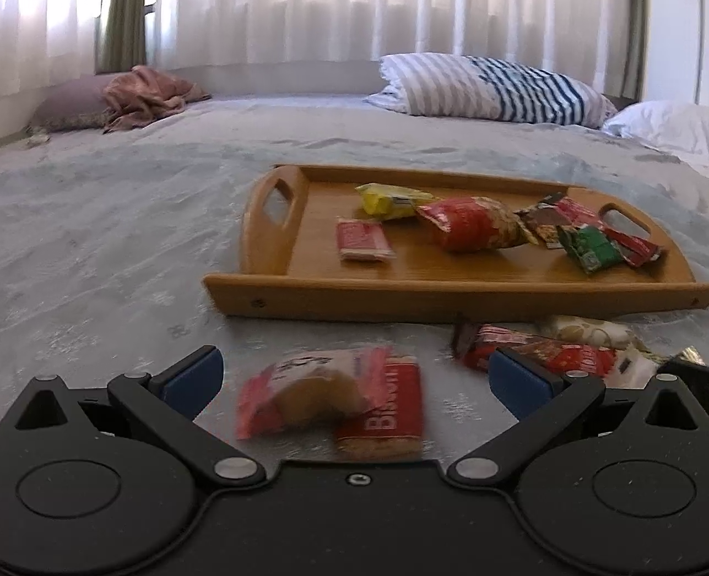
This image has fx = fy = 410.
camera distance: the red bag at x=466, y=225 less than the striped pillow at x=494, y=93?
Yes.
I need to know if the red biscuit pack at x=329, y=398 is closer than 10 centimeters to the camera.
No.
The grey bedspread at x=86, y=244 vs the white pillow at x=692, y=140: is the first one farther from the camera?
No.
